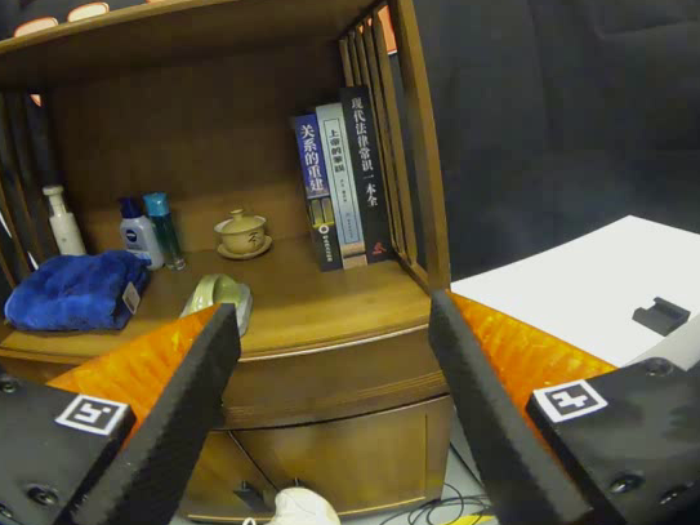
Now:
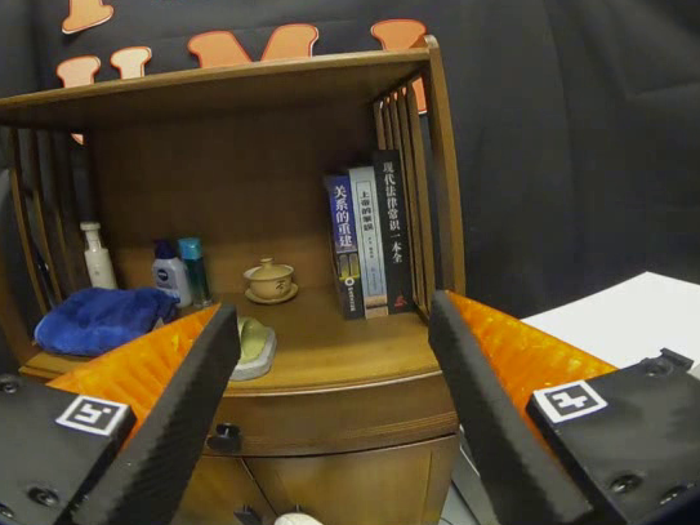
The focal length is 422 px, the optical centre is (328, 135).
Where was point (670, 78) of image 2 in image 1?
[646, 20]
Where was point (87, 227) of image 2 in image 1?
[49, 191]
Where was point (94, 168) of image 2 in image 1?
[54, 128]
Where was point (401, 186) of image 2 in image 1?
[372, 123]
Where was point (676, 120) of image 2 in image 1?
[653, 63]
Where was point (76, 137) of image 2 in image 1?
[33, 97]
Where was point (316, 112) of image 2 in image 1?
[279, 54]
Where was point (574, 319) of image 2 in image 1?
[559, 265]
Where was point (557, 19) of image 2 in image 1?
out of view
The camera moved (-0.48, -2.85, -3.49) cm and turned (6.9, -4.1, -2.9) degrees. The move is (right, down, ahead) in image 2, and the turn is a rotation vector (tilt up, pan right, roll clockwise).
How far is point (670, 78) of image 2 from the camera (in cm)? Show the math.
Same point in image 1: (646, 20)
Lens distortion: too large to triangulate
Depth by eye ≈ 89.1 cm
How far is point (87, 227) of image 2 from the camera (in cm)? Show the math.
Same point in image 1: (49, 191)
Lens distortion: too large to triangulate
Depth by eye ≈ 64.1 cm
